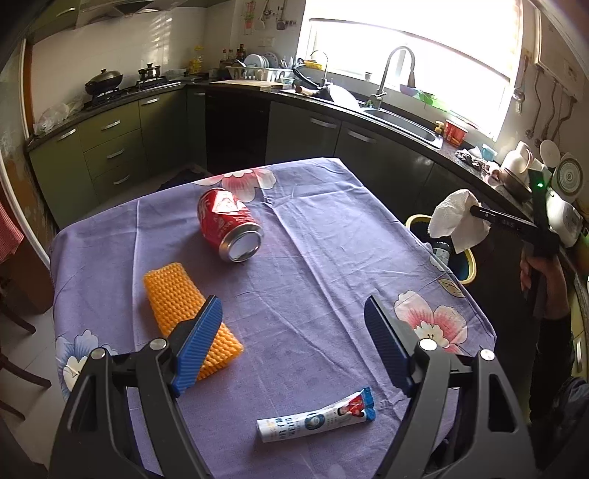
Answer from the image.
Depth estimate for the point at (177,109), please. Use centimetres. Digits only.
134.9

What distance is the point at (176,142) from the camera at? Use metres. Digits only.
1.525

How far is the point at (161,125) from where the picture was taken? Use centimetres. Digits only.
133.1

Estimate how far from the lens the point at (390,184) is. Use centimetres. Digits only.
84.3

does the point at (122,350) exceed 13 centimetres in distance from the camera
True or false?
true

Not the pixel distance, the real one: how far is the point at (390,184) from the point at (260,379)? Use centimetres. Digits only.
86.0

